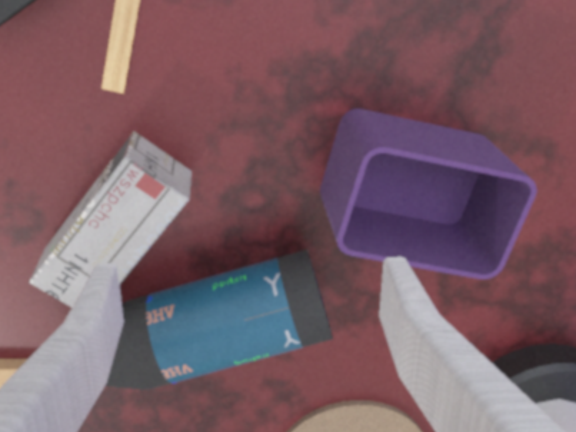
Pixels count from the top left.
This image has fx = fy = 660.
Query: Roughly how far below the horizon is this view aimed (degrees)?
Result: 63
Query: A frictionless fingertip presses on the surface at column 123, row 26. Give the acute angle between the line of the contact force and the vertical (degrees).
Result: 0
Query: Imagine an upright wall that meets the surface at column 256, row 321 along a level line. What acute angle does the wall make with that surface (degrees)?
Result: 67
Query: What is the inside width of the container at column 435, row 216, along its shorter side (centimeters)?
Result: 4.5
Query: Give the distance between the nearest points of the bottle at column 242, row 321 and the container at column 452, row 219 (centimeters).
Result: 2.0
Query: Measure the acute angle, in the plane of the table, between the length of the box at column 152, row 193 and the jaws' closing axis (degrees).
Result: 50
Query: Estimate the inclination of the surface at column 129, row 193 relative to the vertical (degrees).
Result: 90
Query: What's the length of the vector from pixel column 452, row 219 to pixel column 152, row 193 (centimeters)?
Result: 15.1
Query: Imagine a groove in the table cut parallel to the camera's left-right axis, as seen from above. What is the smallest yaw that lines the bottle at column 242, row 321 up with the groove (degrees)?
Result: 15
